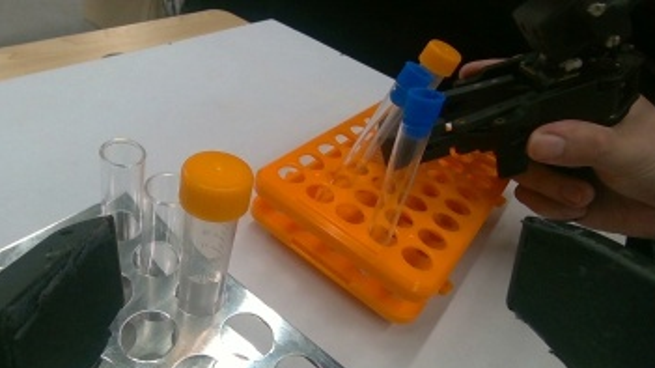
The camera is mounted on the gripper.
Could you check which is nearer to the camera, the orange-capped tube near (215,187) or the cap near (424,98)?
=> the orange-capped tube
What size is the cap near (424,98) along its longest edge? No need to be exact.
=> approximately 2 cm
